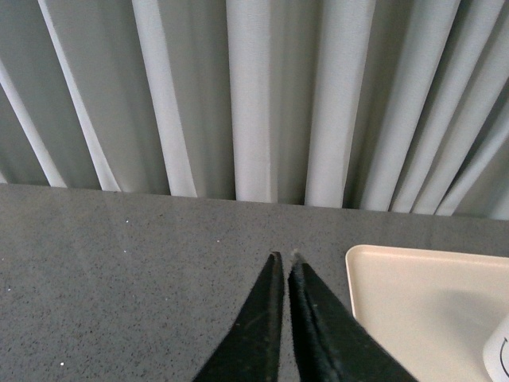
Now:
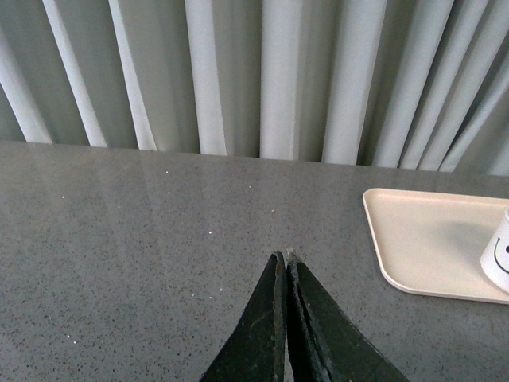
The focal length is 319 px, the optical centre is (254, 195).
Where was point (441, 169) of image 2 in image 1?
[438, 213]
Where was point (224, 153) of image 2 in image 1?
[194, 194]
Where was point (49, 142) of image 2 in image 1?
[4, 182]
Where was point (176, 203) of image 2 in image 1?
[131, 265]
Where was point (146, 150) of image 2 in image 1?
[109, 191]
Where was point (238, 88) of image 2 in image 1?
[207, 126]
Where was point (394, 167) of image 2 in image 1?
[385, 210]
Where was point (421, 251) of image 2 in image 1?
[410, 337]
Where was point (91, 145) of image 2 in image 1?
[51, 185]
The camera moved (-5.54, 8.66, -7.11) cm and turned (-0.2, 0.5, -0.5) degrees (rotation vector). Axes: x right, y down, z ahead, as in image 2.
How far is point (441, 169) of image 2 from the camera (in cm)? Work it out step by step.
Match in image 1: (438, 213)
Lens distortion: small
With the camera's turn undone = (438, 213) rotated by (0.2, -0.5, 0.5) degrees = (434, 213)
Parallax in y = 213 - 169 = 44 px
Pixels from centre = 213 - 195 = 18 px
Depth = (focal length * move down - pixels from centre * move ahead) / parallax = (319 * 8.66 - 18 * (-7.11)) / 44 = (2762.54 - (-127.98)) / 44 = 2890.52 / 44 = 65.7 cm
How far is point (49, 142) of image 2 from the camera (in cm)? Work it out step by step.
Match in image 1: (4, 182)
Lens distortion: small
With the camera's turn undone = (4, 182) rotated by (0.2, -0.5, 0.5) degrees = (0, 179)
Parallax in x = 0 - 49 = -49 px
Pixels from centre = 0 - 254 = -254 px
Depth = (focal length * move right - pixels from centre * move ahead) / parallax = (319 * (-5.54) - (-254) * (-7.11)) / (-49) = (-1767.26 - 1805.94) / (-49) = -3573.2 / (-49) = 72.9 cm
